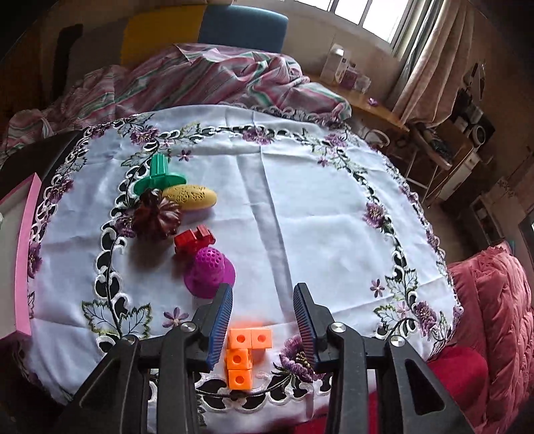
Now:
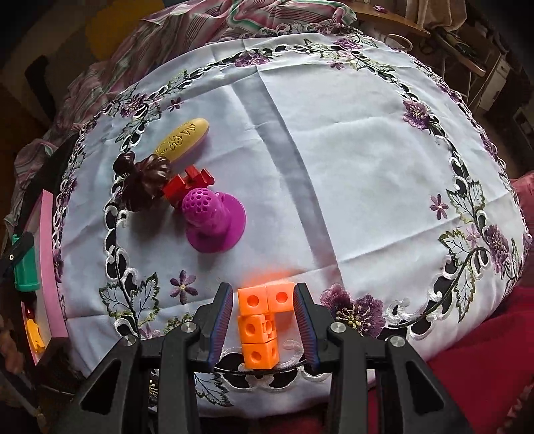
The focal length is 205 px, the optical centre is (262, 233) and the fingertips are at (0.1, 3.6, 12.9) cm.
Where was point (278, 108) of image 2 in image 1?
[271, 193]
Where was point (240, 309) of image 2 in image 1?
[230, 343]
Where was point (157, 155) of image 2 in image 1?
[169, 199]
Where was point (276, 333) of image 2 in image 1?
[252, 366]
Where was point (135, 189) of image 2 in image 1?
[149, 222]
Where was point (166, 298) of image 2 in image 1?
[158, 327]
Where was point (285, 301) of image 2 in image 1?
[263, 341]
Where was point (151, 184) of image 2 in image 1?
[166, 223]
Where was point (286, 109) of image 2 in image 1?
[276, 195]
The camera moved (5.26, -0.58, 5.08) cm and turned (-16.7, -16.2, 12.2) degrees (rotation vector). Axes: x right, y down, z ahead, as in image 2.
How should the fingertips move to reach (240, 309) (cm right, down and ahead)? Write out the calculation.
Same point in image 1: (230, 343)
Lens distortion: large, but it mostly cancels out here
Corrected for the turn = (230, 343) rotated by (16.7, 16.2, -12.2) degrees = (304, 273)
Shift in x = 304 - 240 = 64 px
Pixels from centre = 304 - 262 = 42 px
Depth = (focal length * move right - pixels from centre * move ahead) / shift = (205 * 5.26 - 42 * 5.08) / 64 = (1078.3 - 213.36) / 64 = 864.94 / 64 = 13.5 cm
Right of the camera ≈ -1.5 cm
Down from the camera ≈ 5.2 cm
Offset = (right, down, depth) - fingertips = (-1.5, 5.2, 13.5) - (0.1, 3.6, 12.9) = (-1.6, 1.6, 0.6) cm
Between the fingers? maybe
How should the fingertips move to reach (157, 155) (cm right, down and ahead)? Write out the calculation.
Same point in image 1: (169, 199)
Lens distortion: too large to triangulate
Depth by eye ≈ 18.2 cm
Right of the camera ≈ -10.9 cm
Down from the camera ≈ -8.1 cm
Offset = (right, down, depth) - fingertips = (-10.9, -8.1, 18.2) - (0.1, 3.6, 12.9) = (-11.0, -11.7, 5.3) cm
Between the fingers? no
